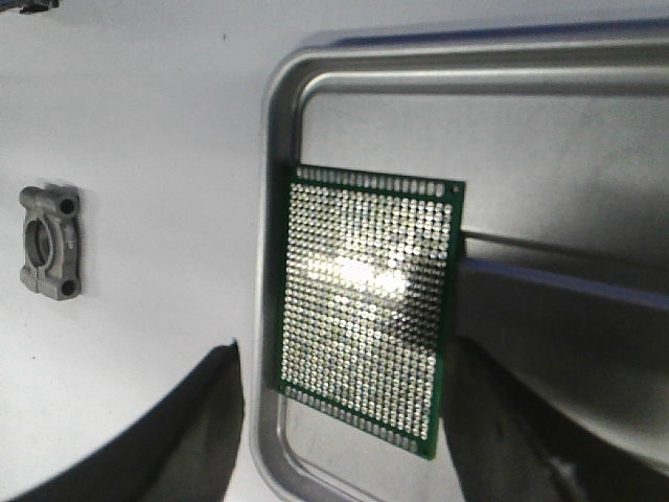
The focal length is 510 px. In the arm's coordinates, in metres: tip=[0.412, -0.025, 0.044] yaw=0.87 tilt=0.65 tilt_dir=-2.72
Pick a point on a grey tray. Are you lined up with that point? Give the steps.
Grey tray: pixel (551, 122)
Spot straight below the gripper: (415, 341)
Error right in the picture ≈ 0.035 m
Error up in the picture ≈ 0.057 m
Picture right, in the arm's axes = (cos(yaw), sin(yaw)) = (cos(0.87), sin(0.87)) = (0.645, 0.764)
Picture up, in the arm's axes = (-sin(yaw), cos(yaw)) = (-0.764, 0.645)
Move = error right × picture right + error up × picture up = 0.035 × (0.645, 0.764) + 0.057 × (-0.764, 0.645) = (-0.021, 0.064) m
Target = tip + move = (0.412, -0.025) + (-0.021, 0.064) = (0.391, 0.039) m
Length of the move = √((-0.021)² + 0.064²) = 0.067 m
Lined up (within 0.02 m)? 0.067 ≥ 0.02, so no
